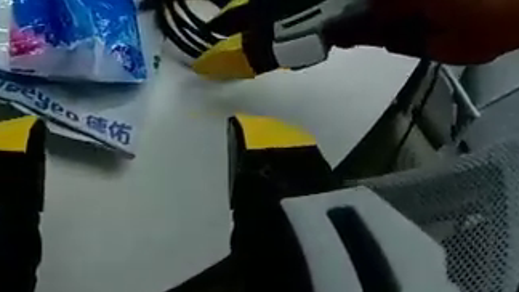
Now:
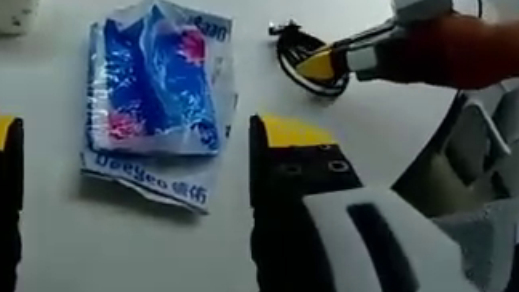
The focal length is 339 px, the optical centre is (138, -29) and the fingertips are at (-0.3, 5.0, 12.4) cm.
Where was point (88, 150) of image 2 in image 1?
out of view
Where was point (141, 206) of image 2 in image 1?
[50, 145]
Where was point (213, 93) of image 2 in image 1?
[139, 17]
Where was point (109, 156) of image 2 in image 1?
[7, 78]
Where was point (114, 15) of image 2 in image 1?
out of view
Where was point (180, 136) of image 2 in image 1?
[89, 53]
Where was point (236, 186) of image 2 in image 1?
[170, 128]
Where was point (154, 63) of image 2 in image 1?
out of view
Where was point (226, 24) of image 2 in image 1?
out of view
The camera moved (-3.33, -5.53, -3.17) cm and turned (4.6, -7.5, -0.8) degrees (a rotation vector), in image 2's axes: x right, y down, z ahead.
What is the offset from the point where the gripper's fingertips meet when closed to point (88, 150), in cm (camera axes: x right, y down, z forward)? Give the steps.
Same point in image 1: out of view, so can't triangulate
Depth ~ 21.8 cm
Right of the camera ~ -3.5 cm
Down from the camera ~ 12.8 cm
From the fingertips = (right, down, depth) - fingertips = (-3.5, 12.8, 21.8) - (-0.3, 5.0, 12.4) = (-3.2, 7.8, 9.4) cm
Would the fingertips close on that exact spot? no
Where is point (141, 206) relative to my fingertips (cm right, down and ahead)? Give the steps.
Same point in image 1: (50, 145)
Lens distortion: too large to triangulate
Depth ~ 20.6 cm
Right of the camera ~ 0.3 cm
Down from the camera ~ 17.2 cm
From the fingertips = (right, down, depth) - fingertips = (0.3, 17.2, 20.6) - (-0.3, 5.0, 12.4) = (0.6, 12.2, 8.2) cm
Would the fingertips close on that exact spot? no
